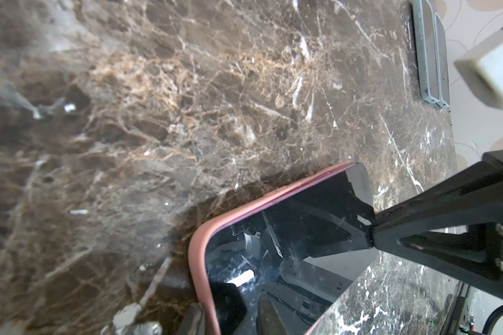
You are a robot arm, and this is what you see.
- Relative to the gripper, how far over to the left or right is the soft pink silicone phone case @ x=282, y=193? Give it in meters. Use signs: + is left.
= -0.028
- Up or down relative to the camera picture to get the arm pointing at the soft pink silicone phone case?
= up
- How much does the wrist need to advance for the fingertips to be even with the soft pink silicone phone case? Give it in meters.
= 0.044
